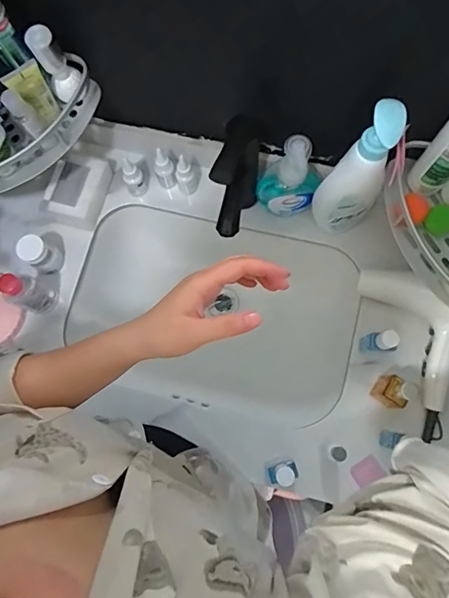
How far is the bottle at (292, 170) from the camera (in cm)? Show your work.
Edges: (311, 141), (265, 207)
True span ≈ 11.5 cm
Apparent span = sqrt((311 - 265)^2 + (207 - 141)^2) = 80 px
Focal length ≈ 440 px
Depth = focal length * true span / apparent span = 440 * 11.5 / 80 = 63.2 cm
